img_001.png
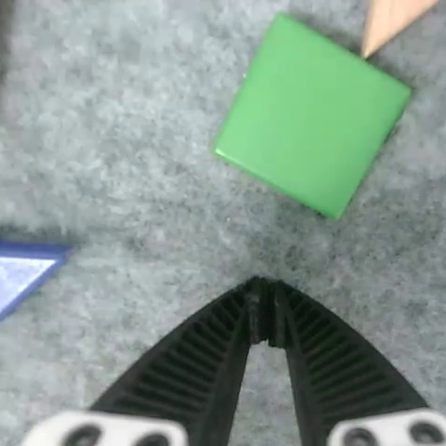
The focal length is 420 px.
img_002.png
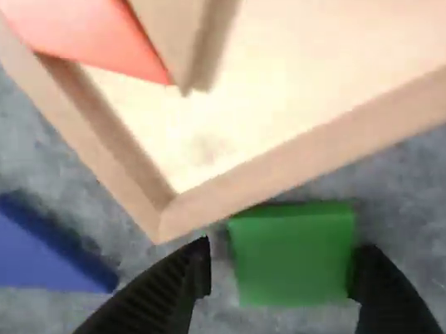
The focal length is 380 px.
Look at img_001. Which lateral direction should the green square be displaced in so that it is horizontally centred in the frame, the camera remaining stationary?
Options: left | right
left
